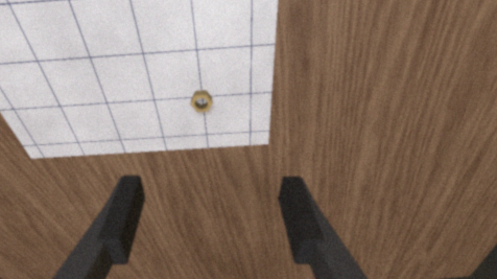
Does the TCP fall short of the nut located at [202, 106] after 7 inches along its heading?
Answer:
No.
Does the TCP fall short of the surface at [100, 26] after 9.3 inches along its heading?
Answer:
No.
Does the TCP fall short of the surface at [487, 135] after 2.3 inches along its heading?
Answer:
Yes.
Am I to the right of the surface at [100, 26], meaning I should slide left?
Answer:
Yes.
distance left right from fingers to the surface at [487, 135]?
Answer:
Right by 26.2 centimeters.
